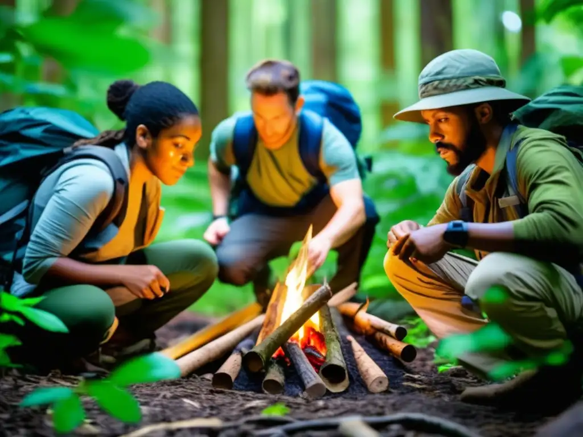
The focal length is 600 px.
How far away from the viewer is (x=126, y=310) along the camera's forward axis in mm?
3900

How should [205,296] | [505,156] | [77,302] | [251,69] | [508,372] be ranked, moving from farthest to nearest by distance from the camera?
[205,296], [251,69], [77,302], [505,156], [508,372]

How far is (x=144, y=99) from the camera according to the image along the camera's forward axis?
144 inches

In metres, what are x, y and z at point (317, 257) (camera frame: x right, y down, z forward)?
(0.18, 0.26, 4.07)

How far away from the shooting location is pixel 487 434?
2.34 meters

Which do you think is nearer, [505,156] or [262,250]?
[505,156]

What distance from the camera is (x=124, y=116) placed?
3.86 metres

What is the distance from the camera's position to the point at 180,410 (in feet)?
8.93

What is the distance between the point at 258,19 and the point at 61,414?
2190cm

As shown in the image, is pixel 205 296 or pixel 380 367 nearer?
pixel 380 367

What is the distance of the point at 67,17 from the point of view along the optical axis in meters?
1.40

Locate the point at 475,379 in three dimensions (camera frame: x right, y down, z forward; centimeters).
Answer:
(104, 92, 341)

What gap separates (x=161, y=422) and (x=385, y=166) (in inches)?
162

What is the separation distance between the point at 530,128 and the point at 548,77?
439 cm

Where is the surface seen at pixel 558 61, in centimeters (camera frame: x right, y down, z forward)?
(256, -150, 574)

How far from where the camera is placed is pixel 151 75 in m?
9.90

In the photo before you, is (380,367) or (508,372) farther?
(380,367)

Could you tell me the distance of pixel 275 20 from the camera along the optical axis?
2205 cm

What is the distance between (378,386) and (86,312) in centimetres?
166

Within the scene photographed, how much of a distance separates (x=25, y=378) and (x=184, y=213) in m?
3.70

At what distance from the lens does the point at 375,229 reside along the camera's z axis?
5.10 meters

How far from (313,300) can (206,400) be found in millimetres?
864

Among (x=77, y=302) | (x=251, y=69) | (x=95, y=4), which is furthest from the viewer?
(x=251, y=69)
